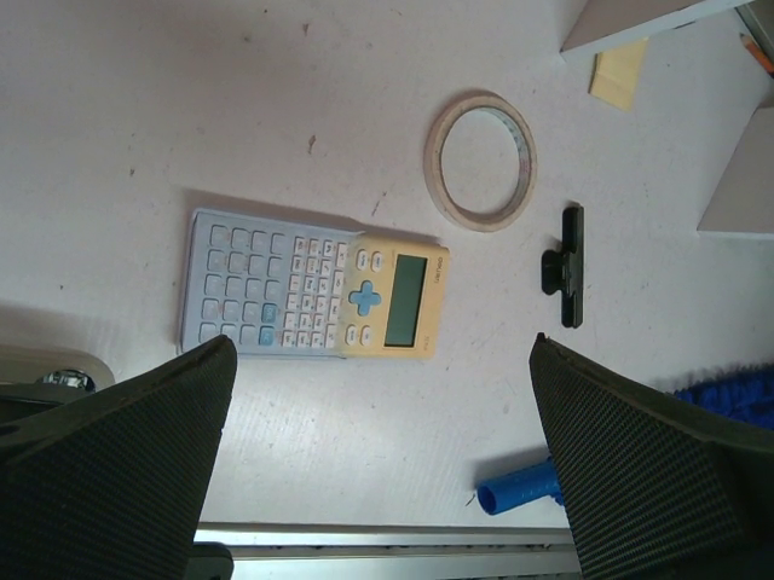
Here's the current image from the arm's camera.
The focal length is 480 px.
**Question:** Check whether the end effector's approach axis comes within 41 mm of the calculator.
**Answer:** No

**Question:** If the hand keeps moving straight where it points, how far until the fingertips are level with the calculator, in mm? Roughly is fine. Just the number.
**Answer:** 90

